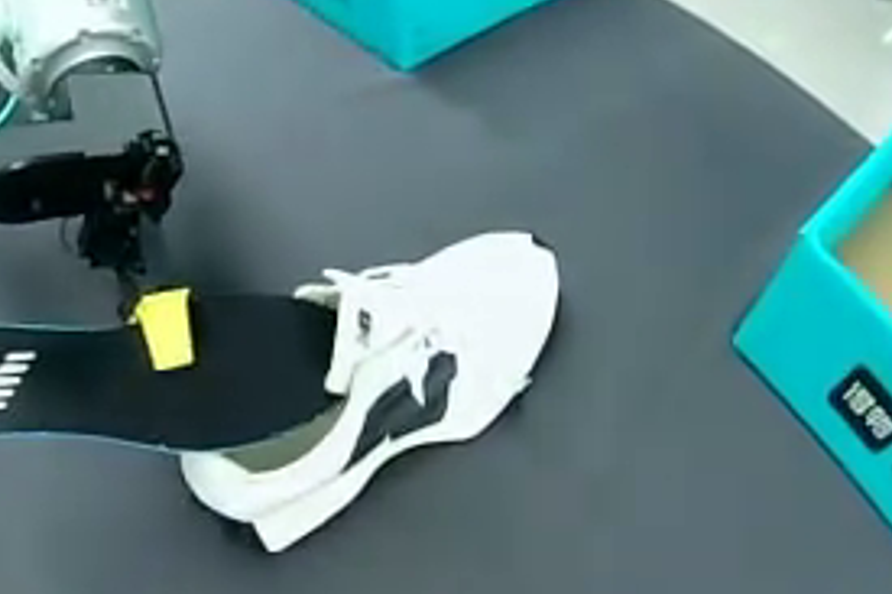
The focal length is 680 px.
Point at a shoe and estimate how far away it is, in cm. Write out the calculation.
Pixel: (442, 335)
Endpoints: (320, 286), (413, 445)
Size in the image = √((413 − 320)² + (445 − 286)²) = 184 px
Real size ≈ 11.9 cm
Distance from the camera = focal length × real size / size in the image = 680 × 11.9 / 184 = 44.0 cm
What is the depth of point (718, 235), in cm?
50.5
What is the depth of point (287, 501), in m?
0.413
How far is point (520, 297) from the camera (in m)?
0.449
